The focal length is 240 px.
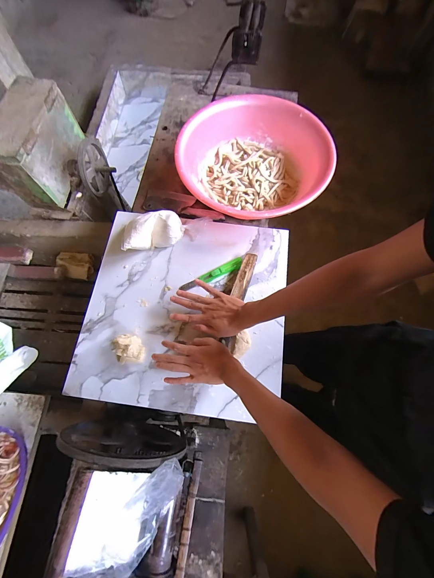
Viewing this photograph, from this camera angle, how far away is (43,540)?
3.132 feet

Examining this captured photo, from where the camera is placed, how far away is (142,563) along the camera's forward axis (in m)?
0.43

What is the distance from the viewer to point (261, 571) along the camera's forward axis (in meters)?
0.76

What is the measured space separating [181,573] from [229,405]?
296 mm

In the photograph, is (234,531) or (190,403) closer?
(190,403)

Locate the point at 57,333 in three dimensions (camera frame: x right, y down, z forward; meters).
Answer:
(-0.649, 0.183, 0.974)

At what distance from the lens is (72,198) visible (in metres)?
0.94

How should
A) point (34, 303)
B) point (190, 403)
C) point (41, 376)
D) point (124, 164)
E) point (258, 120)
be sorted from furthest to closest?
point (124, 164) > point (34, 303) > point (41, 376) > point (258, 120) > point (190, 403)

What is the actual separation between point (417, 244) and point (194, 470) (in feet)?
1.79

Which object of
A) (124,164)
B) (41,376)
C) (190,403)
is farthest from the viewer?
(124,164)

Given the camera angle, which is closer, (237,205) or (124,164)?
(237,205)

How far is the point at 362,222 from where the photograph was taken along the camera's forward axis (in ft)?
5.67

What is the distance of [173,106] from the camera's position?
0.87 m

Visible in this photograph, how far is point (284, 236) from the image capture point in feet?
2.23

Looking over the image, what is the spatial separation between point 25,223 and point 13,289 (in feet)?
0.96

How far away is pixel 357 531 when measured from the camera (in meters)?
0.21

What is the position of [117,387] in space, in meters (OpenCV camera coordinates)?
(-0.228, 0.226, 0.547)

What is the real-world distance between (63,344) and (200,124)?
945 mm

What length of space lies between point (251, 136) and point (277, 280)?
0.51 meters

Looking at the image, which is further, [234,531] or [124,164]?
[124,164]

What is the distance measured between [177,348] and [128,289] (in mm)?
217

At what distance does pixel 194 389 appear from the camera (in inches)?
21.42

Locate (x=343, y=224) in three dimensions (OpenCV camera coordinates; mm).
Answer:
(925, -472, 1752)
